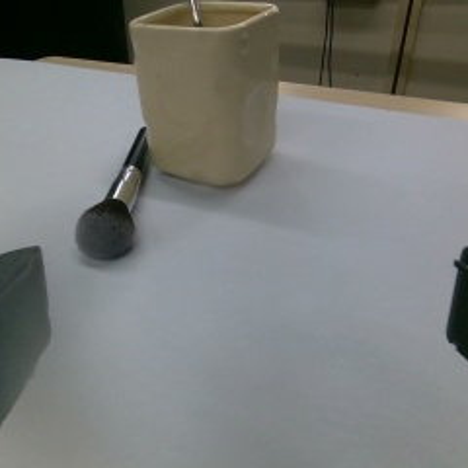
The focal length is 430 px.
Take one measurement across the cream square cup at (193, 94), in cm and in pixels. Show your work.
Real span ≈ 9.7 cm
Opposite edges: (139, 94), (277, 94)
Span in the image = 277 - 139 = 138 px
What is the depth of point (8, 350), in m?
0.072
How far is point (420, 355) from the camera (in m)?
0.187
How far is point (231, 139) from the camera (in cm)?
27.9
